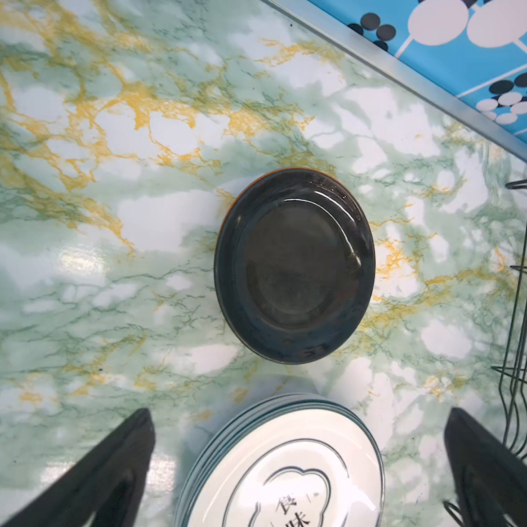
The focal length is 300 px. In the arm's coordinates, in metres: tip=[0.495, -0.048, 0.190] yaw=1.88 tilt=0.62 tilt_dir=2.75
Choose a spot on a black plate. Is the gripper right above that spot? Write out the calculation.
Black plate: pixel (295, 248)
Where the gripper would land: (205, 315)
Error right in the image ~ 0.076 m
Error up in the image ~ 0.053 m
Image right, in the arm's axes = (cos(yaw), sin(yaw)) = (cos(1.88), sin(1.88)) = (-0.304, 0.953)
Image up, in the arm's axes = (-sin(yaw), cos(yaw)) = (-0.953, -0.304)
Move = error right * image right + error up * image up = 0.076 * (-0.304, 0.953) + 0.053 * (-0.953, -0.304) = (-0.074, 0.056) m
Target = tip + move = (0.495, -0.048) + (-0.074, 0.056) = (0.421, 0.008) m
Distance to move = sqrt((-0.074)**2 + 0.056**2) = 0.093 m
Lined up (within 0.02 m)? 0.093 >= 0.02, so no
